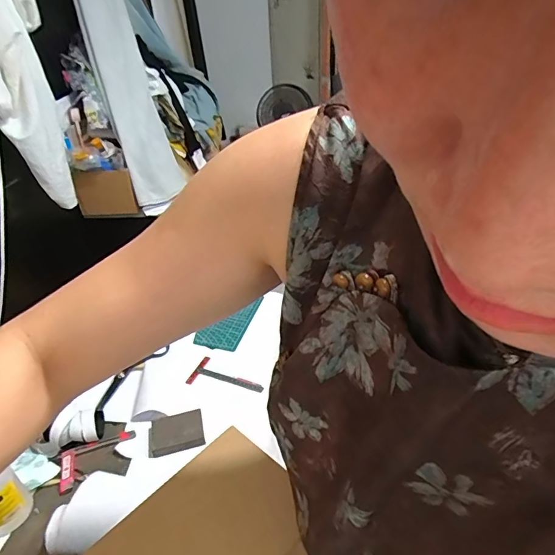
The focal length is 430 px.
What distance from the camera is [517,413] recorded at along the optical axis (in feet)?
0.580

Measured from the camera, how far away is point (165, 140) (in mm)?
1651

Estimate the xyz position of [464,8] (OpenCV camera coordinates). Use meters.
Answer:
(0.027, -0.039, 0.062)

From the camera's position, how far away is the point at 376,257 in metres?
0.231

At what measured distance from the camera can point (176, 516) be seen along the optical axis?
1.503 feet

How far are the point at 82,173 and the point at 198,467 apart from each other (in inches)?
45.86

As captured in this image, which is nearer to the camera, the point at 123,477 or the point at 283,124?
the point at 283,124

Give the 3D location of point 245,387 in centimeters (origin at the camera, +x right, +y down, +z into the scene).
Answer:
(-6.9, 23.6, 91.9)

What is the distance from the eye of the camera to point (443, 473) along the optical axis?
0.210 metres

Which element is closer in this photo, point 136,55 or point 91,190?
point 91,190

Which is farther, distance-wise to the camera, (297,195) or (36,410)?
(36,410)

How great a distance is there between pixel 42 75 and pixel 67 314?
1145mm

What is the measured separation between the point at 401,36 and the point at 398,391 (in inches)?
6.71

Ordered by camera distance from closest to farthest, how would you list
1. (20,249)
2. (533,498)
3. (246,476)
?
1. (533,498)
2. (246,476)
3. (20,249)

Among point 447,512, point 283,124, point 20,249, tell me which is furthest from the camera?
point 20,249

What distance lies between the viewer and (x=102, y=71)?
1.364 meters

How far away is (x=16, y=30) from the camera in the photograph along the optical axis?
3.281 feet

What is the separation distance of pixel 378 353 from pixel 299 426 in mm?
89

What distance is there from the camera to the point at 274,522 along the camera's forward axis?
451 mm

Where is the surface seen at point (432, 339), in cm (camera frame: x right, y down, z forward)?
(7.2, 2.9, 19.9)

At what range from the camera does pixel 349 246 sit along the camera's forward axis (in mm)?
236

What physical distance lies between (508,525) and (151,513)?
0.384m

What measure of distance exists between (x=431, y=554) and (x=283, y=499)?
0.274 metres
